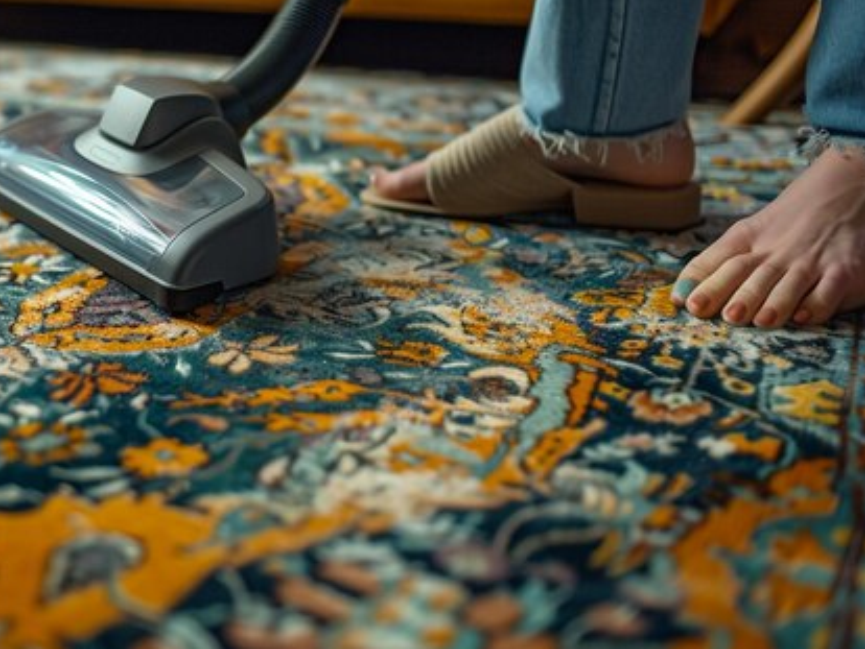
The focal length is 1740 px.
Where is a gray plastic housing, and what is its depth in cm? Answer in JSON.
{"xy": [134, 211], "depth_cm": 116.7}
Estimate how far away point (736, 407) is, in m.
1.026
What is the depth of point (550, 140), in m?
1.287
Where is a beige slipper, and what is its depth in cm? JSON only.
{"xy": [535, 186], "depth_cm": 131.3}
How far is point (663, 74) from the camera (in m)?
1.244
